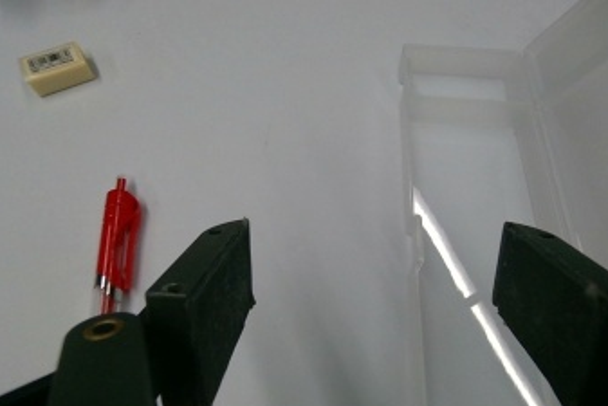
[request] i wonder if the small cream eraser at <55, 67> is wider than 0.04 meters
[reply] no
